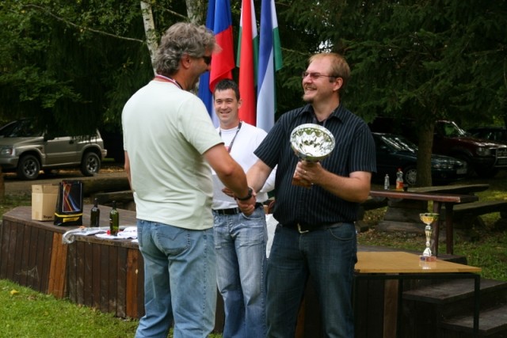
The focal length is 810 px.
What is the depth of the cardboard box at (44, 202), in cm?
765.2
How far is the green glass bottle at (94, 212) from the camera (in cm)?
746.9
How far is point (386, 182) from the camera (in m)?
12.281
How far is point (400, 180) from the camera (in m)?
11.188
